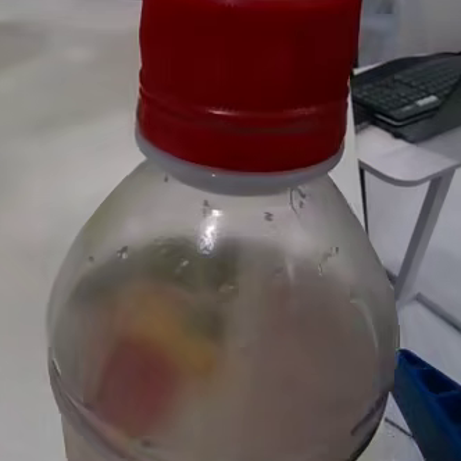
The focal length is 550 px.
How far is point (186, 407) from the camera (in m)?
0.084
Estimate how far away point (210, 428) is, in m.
0.084
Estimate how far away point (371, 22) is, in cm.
244.3
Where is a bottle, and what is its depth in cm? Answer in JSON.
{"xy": [215, 357], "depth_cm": 8.2}
